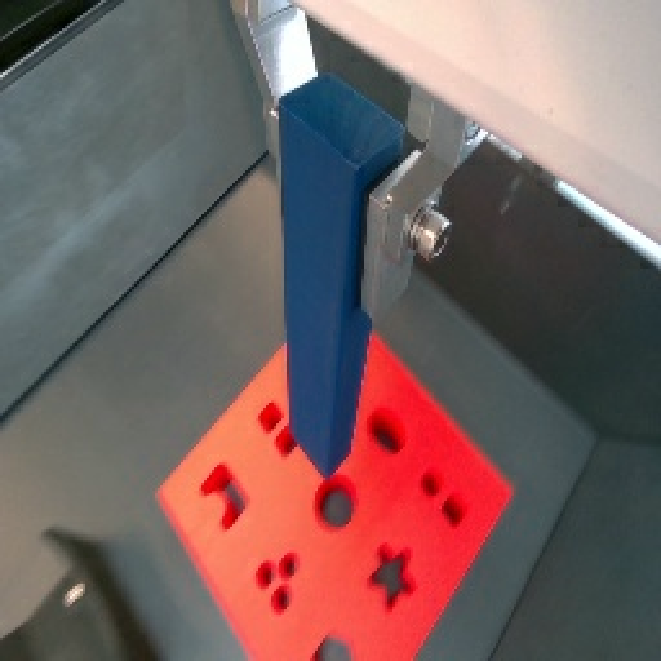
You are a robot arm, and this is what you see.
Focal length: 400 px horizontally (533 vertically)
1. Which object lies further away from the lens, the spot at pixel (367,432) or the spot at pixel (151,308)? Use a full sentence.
Of the spot at pixel (367,432) and the spot at pixel (151,308), the one farther from the camera is the spot at pixel (151,308).
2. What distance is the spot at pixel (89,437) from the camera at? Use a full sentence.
From where the picture was taken, the spot at pixel (89,437) is about 0.447 m away.
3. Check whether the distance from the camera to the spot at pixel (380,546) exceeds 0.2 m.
Yep
